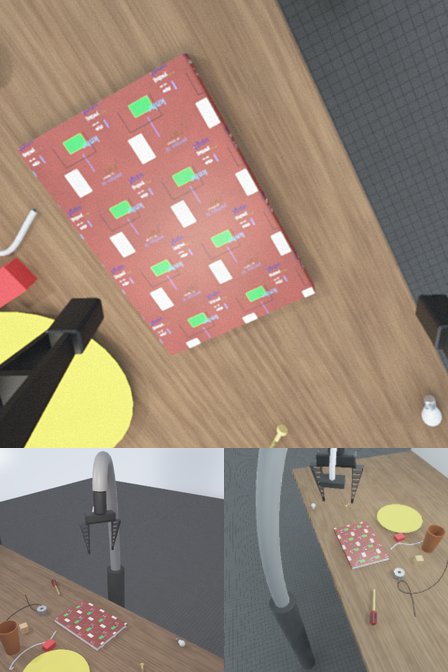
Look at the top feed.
### Can you estimate how far the spot at pixel x=87, y=428 is from the book at pixel x=170, y=207?
1. 29.5 cm
2. 57.9 cm
1

### Along the viewing direction, how far away is the bulb at pixel x=430, y=411?
1. 42.3 cm
2. 23.1 cm
1

### Can you tell me whether the bolt at pixel x=280, y=432 or the book at pixel x=170, y=207 is closer to the camera?
1. the bolt
2. the book
2

### How much distance separates the camera from the block at pixel x=6, y=283?
1. 97.0 cm
2. 41.2 cm
3. 63.2 cm
4. 148.9 cm
2

### Identify whichever of the spot at pixel x=152, y=428 and the spot at pixel x=208, y=289 lies farther from the camera.
1. the spot at pixel x=152, y=428
2. the spot at pixel x=208, y=289
1

### distance camera the plate at pixel x=78, y=400
1. 32.5 cm
2. 22.0 cm
3. 14.9 cm
4. 48.1 cm
4

### Which is further into the scene, the spot at pixel x=200, y=96 or the spot at pixel x=185, y=335?
1. the spot at pixel x=185, y=335
2. the spot at pixel x=200, y=96
1

